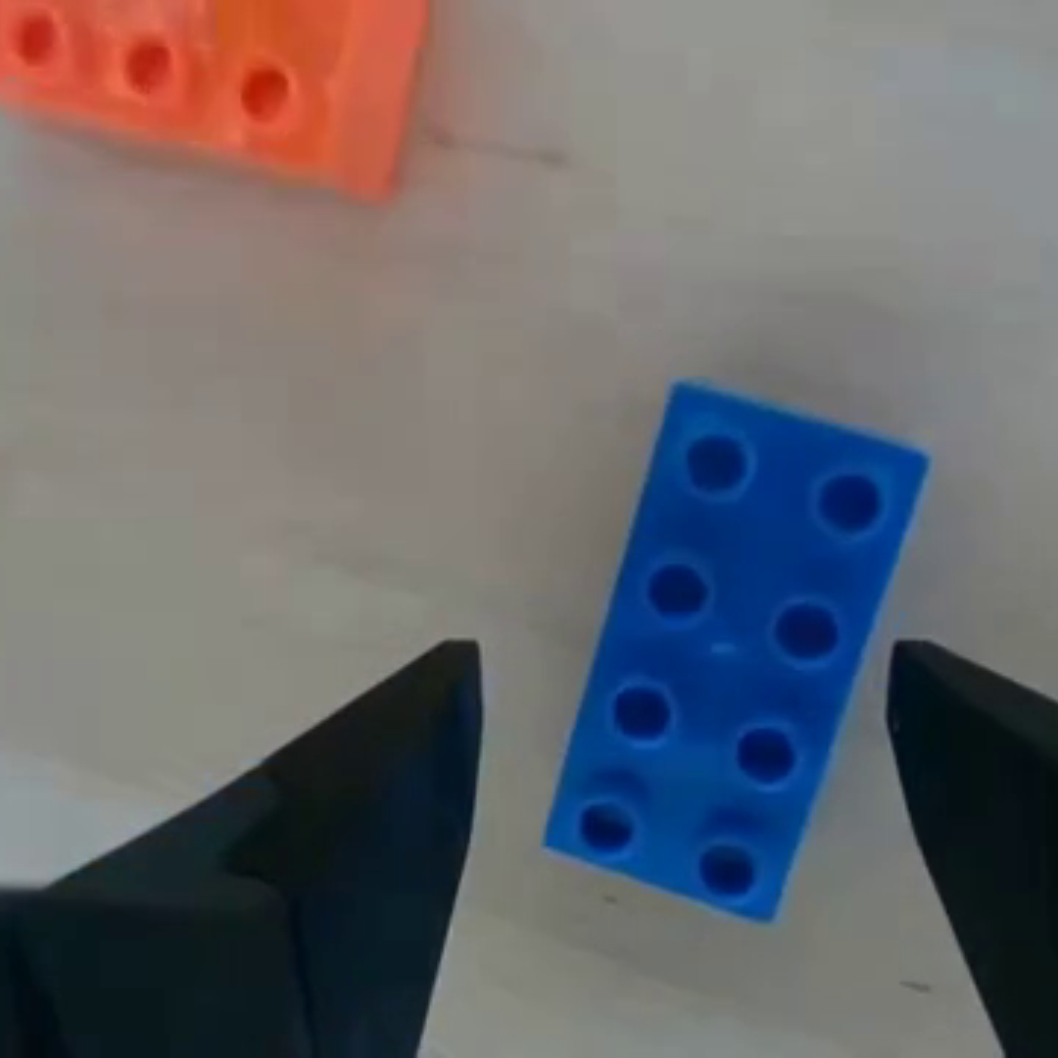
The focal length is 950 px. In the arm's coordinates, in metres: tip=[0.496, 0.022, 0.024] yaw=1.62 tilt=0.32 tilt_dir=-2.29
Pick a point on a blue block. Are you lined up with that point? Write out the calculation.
Blue block: at (777, 501)
Going straight down, the gripper lands at: (716, 660)
Offset right in the picture ≈ 0.007 m
Offset up in the picture ≈ 0.020 m
Picture right, in the arm's axes = (cos(yaw), sin(yaw)) = (cos(1.62), sin(1.62)) = (-0.049, 0.999)
Picture up, in the arm's axes = (-sin(yaw), cos(yaw)) = (-0.999, -0.049)
Move = offset right × picture right + offset up × picture up = 0.007 × (-0.049, 0.999) + 0.020 × (-0.999, -0.049) = (-0.020, 0.006) m
Target = tip + move = (0.496, 0.022) + (-0.020, 0.006) = (0.476, 0.028) m
Distance to move = √((-0.020)² + 0.006²) = 0.021 m
Lined up (within 0.02 m)? 0.021 ≥ 0.02, so no
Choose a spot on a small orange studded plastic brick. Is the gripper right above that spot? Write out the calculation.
Small orange studded plastic brick: at (268, 83)
Going straight down, the gripper lands at: (716, 660)
Offset right in the picture ≈ -0.060 m
Offset up in the picture ≈ 0.073 m
Picture right, in the arm's axes = (cos(yaw), sin(yaw)) = (cos(1.62), sin(1.62)) = (-0.049, 0.999)
Picture up, in the arm's axes = (-sin(yaw), cos(yaw)) = (-0.999, -0.049)
Move = offset right × picture right + offset up × picture up = -0.060 × (-0.049, 0.999) + 0.073 × (-0.999, -0.049) = (-0.070, -0.064) m
Target = tip + move = (0.496, 0.022) + (-0.070, -0.064) = (0.426, -0.042) m
Distance to move = √((-0.070)² + (-0.064)²) = 0.095 m
Lined up (within 0.02 m)? 0.095 ≥ 0.02, so no
